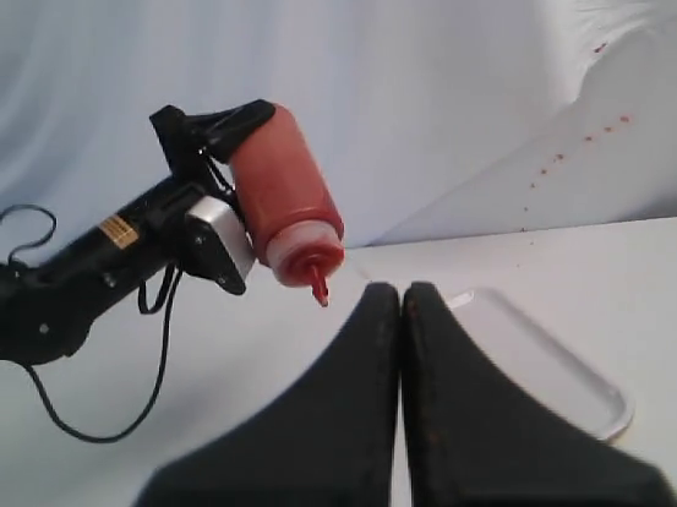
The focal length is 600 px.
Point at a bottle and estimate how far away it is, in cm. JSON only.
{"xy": [282, 196], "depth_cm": 42.3}
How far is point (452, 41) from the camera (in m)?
0.69
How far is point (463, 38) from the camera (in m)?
0.68
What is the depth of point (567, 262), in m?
0.68
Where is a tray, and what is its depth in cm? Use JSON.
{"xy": [550, 366], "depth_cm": 52.4}
